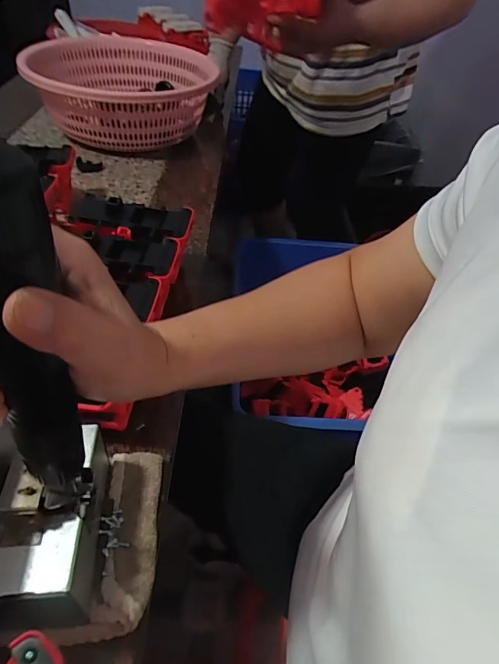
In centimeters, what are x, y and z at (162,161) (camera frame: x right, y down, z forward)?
(-17.7, -34.8, 86.7)

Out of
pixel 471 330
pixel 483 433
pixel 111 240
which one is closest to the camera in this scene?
pixel 483 433

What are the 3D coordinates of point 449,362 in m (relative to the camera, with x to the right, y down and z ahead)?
(0.084, 0.013, 0.178)

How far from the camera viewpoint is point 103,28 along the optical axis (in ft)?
3.66

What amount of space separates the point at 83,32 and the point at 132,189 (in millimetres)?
659

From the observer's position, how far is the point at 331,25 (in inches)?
24.90

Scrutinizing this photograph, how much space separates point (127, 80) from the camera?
102.0cm

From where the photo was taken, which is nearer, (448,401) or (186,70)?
(448,401)

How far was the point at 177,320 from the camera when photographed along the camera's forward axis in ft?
0.87

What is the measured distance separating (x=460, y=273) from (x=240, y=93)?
2224mm

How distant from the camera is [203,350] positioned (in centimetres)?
24.9

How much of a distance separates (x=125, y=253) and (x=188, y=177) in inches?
15.83

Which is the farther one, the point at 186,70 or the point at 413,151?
the point at 413,151

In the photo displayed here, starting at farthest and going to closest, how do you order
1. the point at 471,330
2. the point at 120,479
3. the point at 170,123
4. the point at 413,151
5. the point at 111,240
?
the point at 413,151, the point at 170,123, the point at 111,240, the point at 120,479, the point at 471,330

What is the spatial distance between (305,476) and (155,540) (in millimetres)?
180

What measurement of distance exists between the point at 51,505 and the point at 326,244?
102.4 centimetres

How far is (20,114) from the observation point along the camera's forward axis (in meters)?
1.04

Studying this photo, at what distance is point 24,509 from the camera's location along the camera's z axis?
0.892 feet

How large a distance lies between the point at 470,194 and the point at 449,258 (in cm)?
3.5

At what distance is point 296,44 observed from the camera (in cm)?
70.0

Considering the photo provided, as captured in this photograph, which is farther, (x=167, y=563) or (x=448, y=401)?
(x=167, y=563)

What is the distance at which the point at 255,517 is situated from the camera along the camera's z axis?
46.7 centimetres

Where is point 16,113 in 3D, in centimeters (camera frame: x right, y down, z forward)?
(-56.8, -53.4, 103.6)
